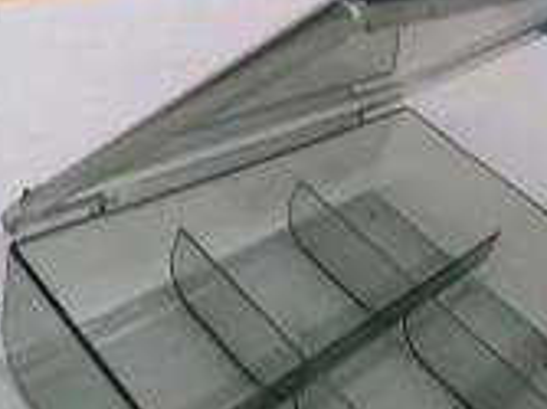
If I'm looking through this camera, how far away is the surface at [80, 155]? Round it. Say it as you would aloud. Twenty-eight centimetres.
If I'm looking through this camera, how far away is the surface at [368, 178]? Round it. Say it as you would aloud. Thirty-one centimetres.
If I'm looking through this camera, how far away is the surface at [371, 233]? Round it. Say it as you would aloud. Thirty centimetres.
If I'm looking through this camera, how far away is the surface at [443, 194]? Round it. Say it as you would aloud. Twenty-nine centimetres.
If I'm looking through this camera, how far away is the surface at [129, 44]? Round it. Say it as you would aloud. Thirty-five centimetres.
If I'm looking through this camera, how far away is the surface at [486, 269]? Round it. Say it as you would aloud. Twenty-nine centimetres.
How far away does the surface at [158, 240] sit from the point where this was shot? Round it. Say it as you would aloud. Twenty-two centimetres.
